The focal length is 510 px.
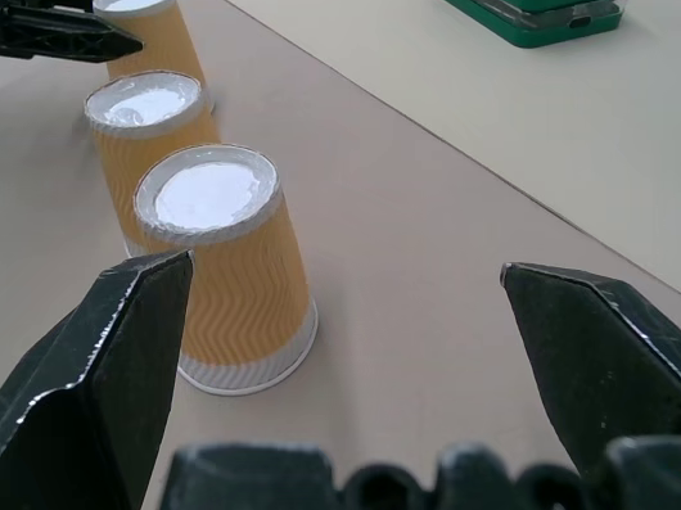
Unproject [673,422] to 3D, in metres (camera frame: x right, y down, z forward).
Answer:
(0.040, 0.020, 0.064)

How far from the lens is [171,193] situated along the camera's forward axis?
17.7cm

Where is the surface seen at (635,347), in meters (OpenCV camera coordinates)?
(0.039, 0.012, 0.069)

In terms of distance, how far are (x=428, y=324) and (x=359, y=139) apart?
15.9cm

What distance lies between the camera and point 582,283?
0.266 ft

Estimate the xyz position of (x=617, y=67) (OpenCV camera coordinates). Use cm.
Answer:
(22.0, -15.0, 41.0)

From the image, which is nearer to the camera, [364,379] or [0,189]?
[364,379]

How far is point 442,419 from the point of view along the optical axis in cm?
20.6

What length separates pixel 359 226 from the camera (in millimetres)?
286

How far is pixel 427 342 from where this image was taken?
0.232 metres

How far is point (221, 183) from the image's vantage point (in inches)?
7.09

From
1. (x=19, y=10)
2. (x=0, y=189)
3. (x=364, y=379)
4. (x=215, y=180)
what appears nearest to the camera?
(x=215, y=180)

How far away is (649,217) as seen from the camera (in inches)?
11.20

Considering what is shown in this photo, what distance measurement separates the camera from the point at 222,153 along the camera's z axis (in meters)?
0.193

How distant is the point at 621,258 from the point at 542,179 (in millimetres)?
70

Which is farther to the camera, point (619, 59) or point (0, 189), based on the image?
point (619, 59)

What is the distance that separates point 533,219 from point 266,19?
0.363m

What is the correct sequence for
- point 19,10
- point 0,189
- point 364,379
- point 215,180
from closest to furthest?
point 215,180 → point 364,379 → point 19,10 → point 0,189

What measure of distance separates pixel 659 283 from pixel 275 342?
0.187 metres

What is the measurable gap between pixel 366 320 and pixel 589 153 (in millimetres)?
194

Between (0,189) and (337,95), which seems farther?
(337,95)

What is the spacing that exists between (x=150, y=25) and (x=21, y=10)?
0.225ft

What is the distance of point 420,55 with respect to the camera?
1.440ft
